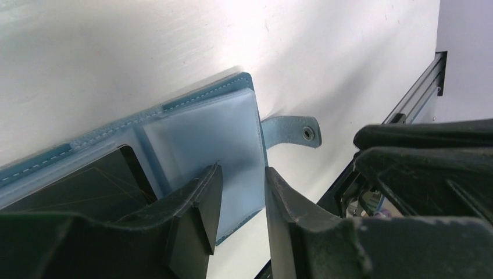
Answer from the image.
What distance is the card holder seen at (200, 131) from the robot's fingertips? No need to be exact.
3 cm
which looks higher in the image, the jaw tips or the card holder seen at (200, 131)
the card holder seen at (200, 131)
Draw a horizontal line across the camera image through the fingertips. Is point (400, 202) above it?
no
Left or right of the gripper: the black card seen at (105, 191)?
left
